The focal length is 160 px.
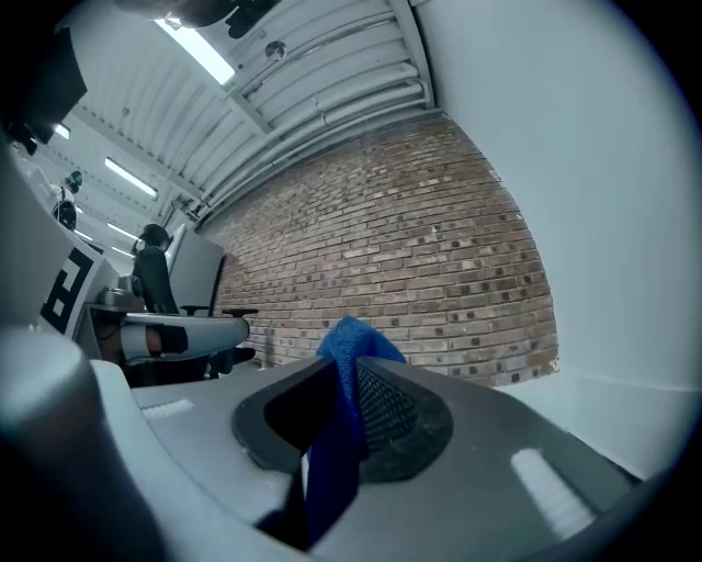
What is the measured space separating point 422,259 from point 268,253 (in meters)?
1.163

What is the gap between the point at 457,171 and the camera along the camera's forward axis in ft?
2.674

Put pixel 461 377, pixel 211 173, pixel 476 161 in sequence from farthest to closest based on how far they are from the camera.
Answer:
pixel 211 173 → pixel 476 161 → pixel 461 377

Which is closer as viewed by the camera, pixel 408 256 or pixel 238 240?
pixel 408 256

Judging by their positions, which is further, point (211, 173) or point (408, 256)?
point (211, 173)

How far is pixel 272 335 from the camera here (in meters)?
1.011

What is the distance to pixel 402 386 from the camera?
0.208 feet

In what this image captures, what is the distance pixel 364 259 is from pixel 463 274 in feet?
1.658

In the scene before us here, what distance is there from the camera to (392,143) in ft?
3.669

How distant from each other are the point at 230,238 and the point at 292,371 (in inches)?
86.44

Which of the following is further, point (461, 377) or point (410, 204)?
point (410, 204)

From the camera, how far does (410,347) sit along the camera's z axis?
67.3 cm

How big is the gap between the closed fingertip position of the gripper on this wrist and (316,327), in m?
0.845

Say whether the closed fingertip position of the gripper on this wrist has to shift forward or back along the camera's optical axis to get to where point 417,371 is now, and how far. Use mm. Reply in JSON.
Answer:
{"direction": "back", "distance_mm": 30}

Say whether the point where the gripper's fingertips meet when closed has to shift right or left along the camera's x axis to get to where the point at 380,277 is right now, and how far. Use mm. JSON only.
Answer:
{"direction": "right", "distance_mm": 168}

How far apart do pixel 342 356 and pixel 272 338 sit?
1.091 meters

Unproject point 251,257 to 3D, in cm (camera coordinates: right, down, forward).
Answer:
(-88.8, -16.6, 138.0)

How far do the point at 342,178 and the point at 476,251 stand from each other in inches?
42.16

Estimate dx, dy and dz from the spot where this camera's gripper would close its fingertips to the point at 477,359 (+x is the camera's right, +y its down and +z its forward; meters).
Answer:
(0.542, 0.295, 0.433)

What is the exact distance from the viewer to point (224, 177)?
5.566 feet

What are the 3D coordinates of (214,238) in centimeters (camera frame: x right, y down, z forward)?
(-198.6, -54.5, 201.8)

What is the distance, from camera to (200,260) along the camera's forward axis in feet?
4.334

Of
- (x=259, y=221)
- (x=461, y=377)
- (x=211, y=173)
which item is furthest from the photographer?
(x=211, y=173)

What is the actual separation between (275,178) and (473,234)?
6.716 ft

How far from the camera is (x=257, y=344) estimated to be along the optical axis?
104.4 centimetres

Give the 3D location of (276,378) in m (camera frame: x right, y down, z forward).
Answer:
(-0.035, 0.050, 0.070)

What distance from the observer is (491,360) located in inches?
20.10
